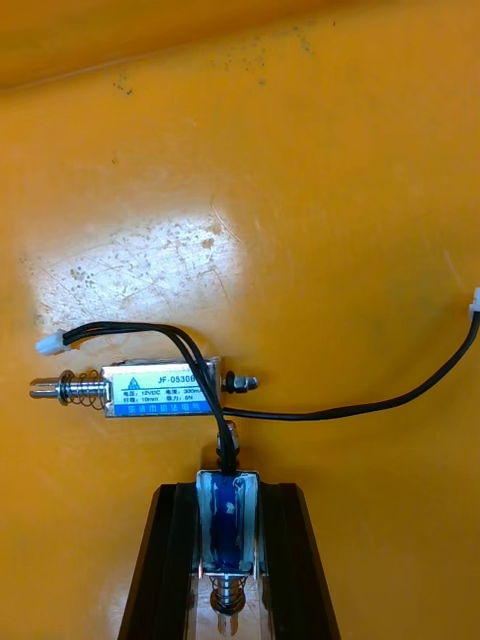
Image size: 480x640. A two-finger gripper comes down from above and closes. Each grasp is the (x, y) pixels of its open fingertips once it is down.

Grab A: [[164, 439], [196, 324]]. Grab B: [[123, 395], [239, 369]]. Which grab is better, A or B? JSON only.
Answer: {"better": "A", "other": "too_narrow"}

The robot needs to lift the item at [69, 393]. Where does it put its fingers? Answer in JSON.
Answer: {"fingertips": [[136, 447], [155, 303]]}

